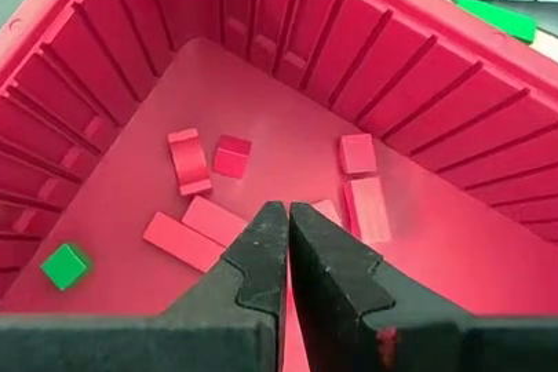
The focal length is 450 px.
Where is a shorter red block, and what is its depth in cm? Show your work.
Pixel: (234, 148)
Edge pixels: (227, 176), (236, 138)
Span in the image = sqrt((236 - 227)**2 + (176 - 138)**2) = 39 px
Physical span ~ 3.9 cm
Depth = focal length * physical span / span in the image = 450 * 3.9 / 39 = 45.0 cm
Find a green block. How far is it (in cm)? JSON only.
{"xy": [513, 22], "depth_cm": 48.6}
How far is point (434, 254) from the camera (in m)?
0.439
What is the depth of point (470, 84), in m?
0.301
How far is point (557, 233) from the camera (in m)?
0.421
